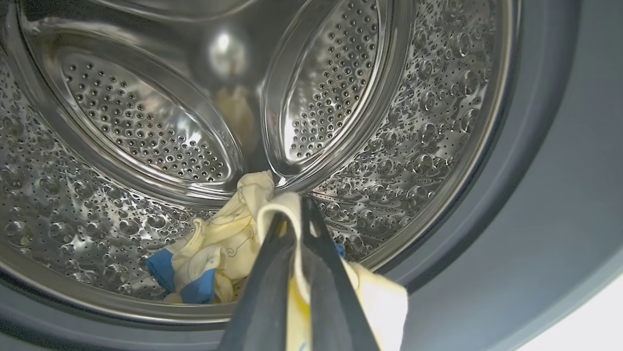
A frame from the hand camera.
dist the steel drum at (331, 84) to the point at (153, 270)?
A: 63 centimeters B: 17 centimeters C: 120 centimeters D: 33 centimeters
D
Could you figure out which of the steel drum at (331, 84) and the point at (478, 209) is farther away?
A: the point at (478, 209) B: the steel drum at (331, 84)
B
From where the camera sits, does the point at (98, 302) lie nearer than the point at (243, 77)?
A: Yes B: No
A
the point at (277, 42) further from lens than the point at (502, 112)
A: Yes B: No
A
Need to know if the point at (153, 270) is further from the camera than the point at (137, 324).
A: No B: Yes
B
I want to know how far the point at (502, 112) is from the point at (137, 324).
A: 61 centimeters B: 13 centimeters C: 132 centimeters D: 28 centimeters
D
